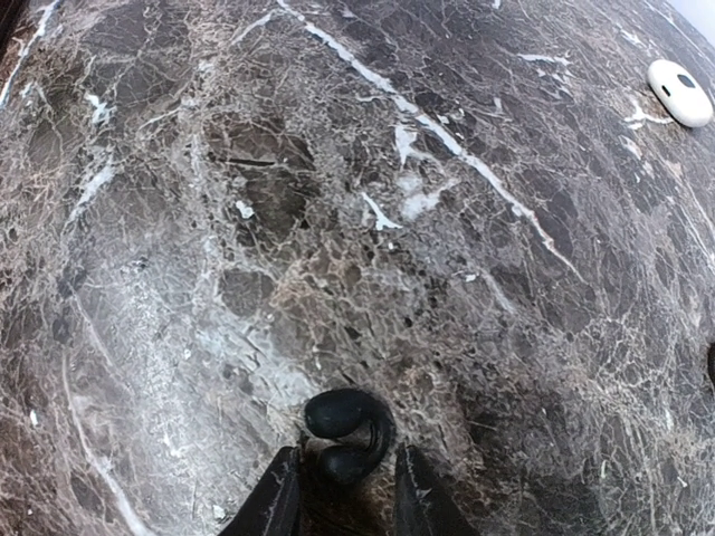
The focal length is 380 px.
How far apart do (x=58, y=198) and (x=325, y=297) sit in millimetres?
116

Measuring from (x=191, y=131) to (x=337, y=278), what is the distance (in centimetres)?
8.5

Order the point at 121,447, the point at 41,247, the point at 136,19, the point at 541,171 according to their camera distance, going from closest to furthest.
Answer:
the point at 121,447
the point at 41,247
the point at 541,171
the point at 136,19

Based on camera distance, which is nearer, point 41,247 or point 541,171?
point 41,247

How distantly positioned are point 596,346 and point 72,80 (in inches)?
10.56

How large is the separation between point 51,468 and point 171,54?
0.185 meters

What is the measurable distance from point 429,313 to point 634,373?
0.284 ft

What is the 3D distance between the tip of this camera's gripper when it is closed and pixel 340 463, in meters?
0.002

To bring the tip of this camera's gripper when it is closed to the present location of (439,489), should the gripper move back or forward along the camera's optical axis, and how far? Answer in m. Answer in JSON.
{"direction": "back", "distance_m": 0.024}

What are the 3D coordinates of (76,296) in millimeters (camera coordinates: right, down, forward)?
(-93, 9, 109)

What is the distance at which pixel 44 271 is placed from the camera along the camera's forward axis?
0.111m

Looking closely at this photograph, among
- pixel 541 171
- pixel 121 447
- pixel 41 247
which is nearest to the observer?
pixel 121 447

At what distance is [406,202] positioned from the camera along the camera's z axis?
13.1cm

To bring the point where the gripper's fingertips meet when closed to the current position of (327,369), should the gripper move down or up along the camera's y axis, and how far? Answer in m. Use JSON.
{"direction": "up", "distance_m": 0.023}

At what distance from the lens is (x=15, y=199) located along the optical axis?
4.77 inches

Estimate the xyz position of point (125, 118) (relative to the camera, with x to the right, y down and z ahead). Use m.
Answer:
(-0.096, -0.065, 0.139)

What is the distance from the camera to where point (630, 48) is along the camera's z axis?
20.5 cm

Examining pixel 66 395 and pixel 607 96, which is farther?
pixel 607 96

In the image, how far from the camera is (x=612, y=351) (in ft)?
0.379

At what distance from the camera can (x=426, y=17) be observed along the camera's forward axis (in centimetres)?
18.0

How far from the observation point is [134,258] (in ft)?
0.381

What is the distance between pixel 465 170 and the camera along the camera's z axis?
0.139m

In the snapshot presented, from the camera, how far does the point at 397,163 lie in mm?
137

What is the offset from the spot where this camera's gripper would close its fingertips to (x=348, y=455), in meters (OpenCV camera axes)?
(0.000, -0.002, 0.002)

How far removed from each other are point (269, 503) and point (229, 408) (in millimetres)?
41

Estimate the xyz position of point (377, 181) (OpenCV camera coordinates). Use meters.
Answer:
(0.011, -0.031, 0.133)

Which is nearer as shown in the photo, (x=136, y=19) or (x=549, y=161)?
(x=549, y=161)
